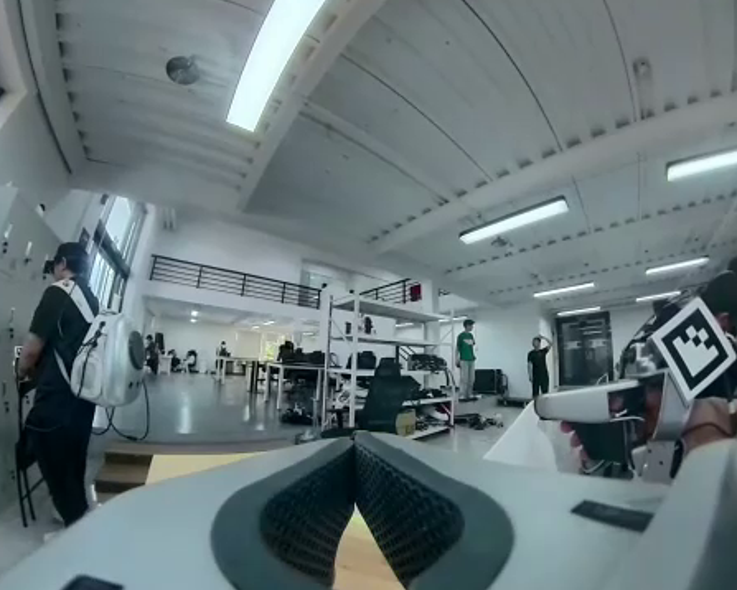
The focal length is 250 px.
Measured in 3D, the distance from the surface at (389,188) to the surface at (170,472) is 266 cm.
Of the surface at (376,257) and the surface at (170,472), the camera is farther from the surface at (376,257).
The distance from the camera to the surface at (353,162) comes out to 212 cm.
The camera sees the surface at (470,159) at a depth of 201 cm.
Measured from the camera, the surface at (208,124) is 154 cm away.
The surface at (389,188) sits 247 cm from the camera.
